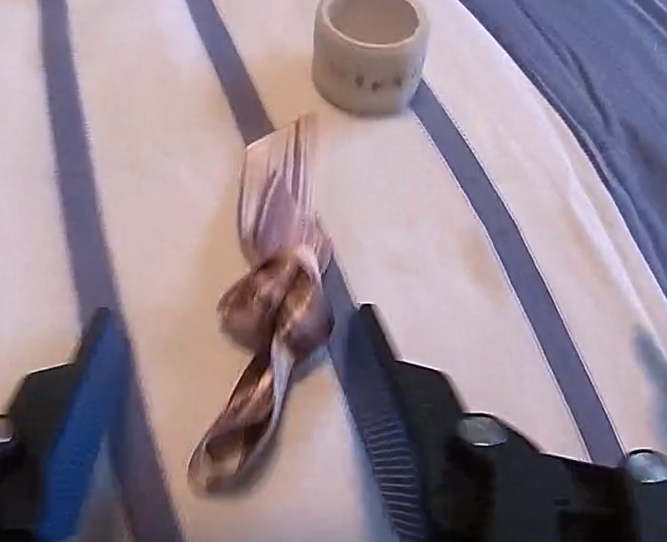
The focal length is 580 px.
delta depth the white tape roll at pixel (368, 48) vs the point at (224, 358) (m)? Format: JSON
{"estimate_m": 0.022}
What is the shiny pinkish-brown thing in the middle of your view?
A knotted strip of fabric.
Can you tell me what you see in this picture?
A knotted, shiny strip of fabric lies between two dark gripper jaws on a cream cloth with blue stripes, with a pale, round, hollow object behind it.
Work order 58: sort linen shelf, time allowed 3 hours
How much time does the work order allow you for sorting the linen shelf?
The work order allows 3 hours.
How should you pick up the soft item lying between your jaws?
Grip it gently around the knot.
